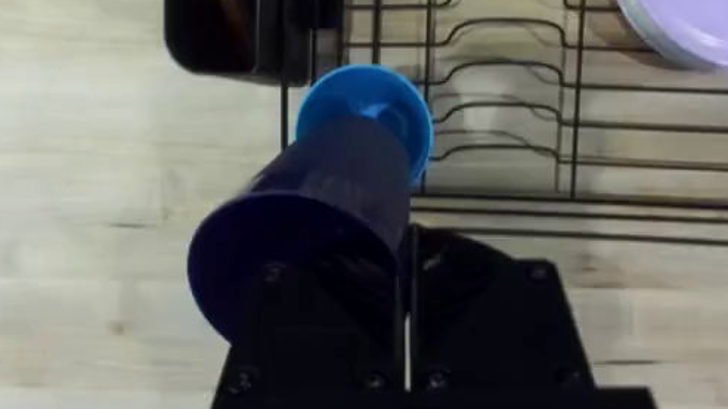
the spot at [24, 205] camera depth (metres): 0.45
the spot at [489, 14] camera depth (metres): 0.40
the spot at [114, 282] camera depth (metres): 0.45
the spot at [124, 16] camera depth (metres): 0.43
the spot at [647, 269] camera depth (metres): 0.40
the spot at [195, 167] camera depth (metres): 0.43
